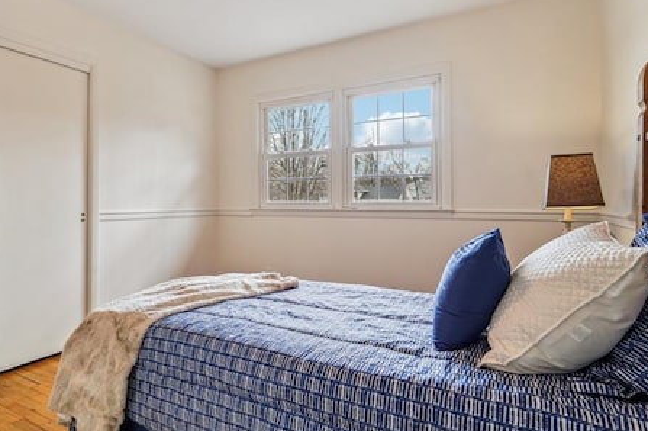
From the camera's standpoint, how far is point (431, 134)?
3556 mm

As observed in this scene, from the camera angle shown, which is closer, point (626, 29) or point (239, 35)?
point (626, 29)

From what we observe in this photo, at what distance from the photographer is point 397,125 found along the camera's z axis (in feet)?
12.1

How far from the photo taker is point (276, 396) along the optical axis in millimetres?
1268

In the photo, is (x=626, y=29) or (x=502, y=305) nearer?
(x=502, y=305)

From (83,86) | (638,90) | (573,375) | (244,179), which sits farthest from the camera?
(244,179)

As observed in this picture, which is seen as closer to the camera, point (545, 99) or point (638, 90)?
point (638, 90)

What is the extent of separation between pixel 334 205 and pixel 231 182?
1182 mm

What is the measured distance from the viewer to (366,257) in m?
3.70

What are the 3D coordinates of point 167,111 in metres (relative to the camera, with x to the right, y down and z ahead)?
(-1.45, -0.96, 3.76)

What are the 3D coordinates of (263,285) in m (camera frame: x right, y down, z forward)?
(-0.32, 0.35, 2.14)

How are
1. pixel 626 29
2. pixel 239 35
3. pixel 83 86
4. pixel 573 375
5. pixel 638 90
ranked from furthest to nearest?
pixel 239 35
pixel 83 86
pixel 626 29
pixel 638 90
pixel 573 375

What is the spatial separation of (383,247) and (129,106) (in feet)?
7.92

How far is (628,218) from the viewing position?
2.38 meters

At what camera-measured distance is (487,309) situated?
137 cm

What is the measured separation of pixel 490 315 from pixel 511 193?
6.92 ft

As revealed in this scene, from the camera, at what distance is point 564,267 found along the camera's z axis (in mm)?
1236

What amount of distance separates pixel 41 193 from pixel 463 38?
326 centimetres

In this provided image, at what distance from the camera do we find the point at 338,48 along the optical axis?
3.79m

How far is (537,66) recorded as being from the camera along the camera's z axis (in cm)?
316

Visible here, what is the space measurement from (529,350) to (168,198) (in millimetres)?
3315

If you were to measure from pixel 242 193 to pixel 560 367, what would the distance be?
349cm

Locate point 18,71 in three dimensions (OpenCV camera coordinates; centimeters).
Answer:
(-200, -94, 254)
